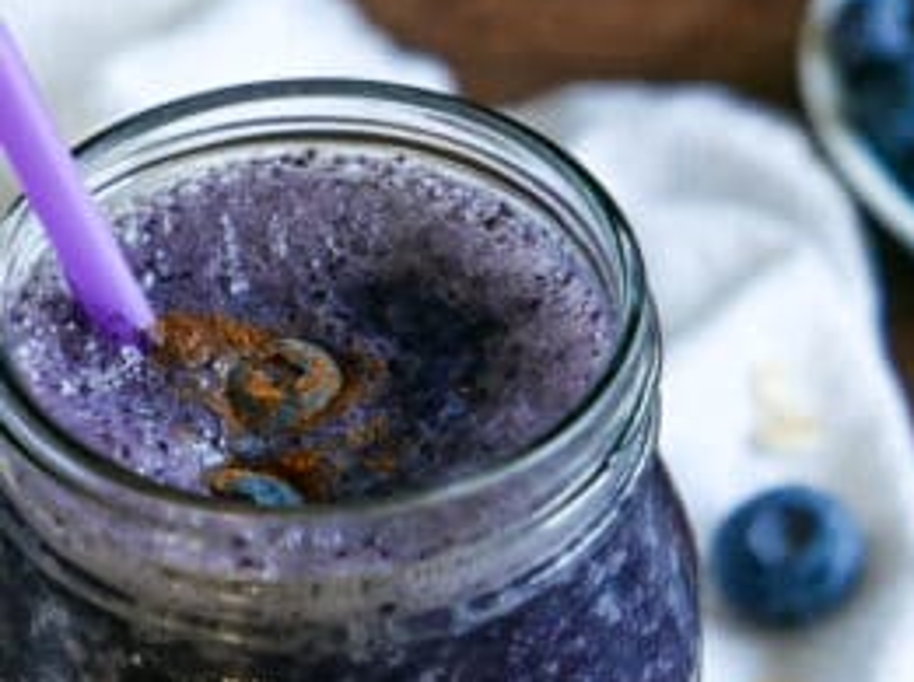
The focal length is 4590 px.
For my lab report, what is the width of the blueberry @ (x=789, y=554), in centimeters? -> Side to side, the width of the blueberry @ (x=789, y=554) is about 1.6 cm.
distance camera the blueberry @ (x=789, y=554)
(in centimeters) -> The distance from the camera to the blueberry @ (x=789, y=554) is 48.3 cm.
